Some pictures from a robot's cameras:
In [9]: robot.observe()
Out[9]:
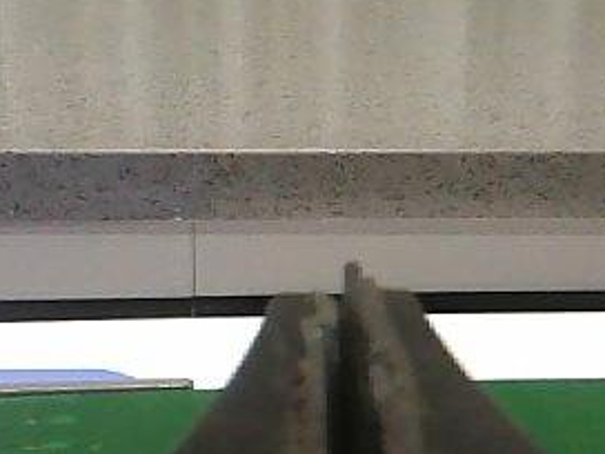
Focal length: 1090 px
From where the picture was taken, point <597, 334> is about 56.1 cm away.
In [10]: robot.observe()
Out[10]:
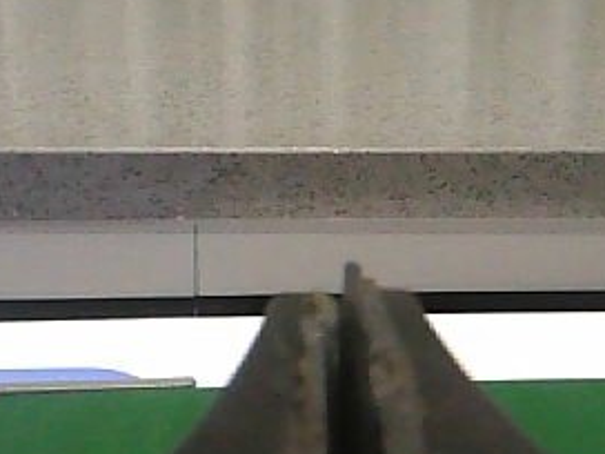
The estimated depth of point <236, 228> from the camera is 57.8 cm.
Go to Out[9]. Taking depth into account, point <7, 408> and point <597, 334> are 30.5 cm apart.
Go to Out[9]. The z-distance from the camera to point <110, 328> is 58.1 cm.
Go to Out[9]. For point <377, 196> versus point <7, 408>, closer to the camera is point <7, 408>.
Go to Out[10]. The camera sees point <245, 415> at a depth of 9.5 cm.
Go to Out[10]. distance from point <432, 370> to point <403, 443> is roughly 1.3 cm
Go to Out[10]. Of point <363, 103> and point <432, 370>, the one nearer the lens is point <432, 370>.
